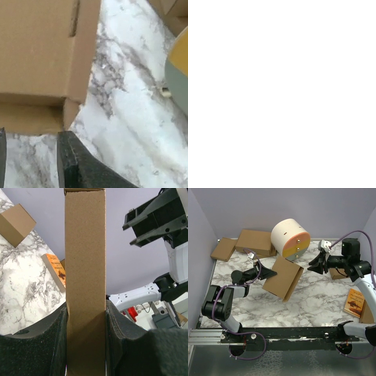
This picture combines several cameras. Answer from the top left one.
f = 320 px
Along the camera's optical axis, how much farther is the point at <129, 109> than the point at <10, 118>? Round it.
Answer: Around 11 in.
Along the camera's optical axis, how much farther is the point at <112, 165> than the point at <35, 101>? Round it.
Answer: Around 10 in.
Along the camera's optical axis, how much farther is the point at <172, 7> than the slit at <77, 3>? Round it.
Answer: Around 13 in.
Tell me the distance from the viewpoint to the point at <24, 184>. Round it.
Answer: Around 17 in.
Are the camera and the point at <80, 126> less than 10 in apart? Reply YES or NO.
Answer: NO.
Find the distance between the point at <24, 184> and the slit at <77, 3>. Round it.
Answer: Around 12 in.
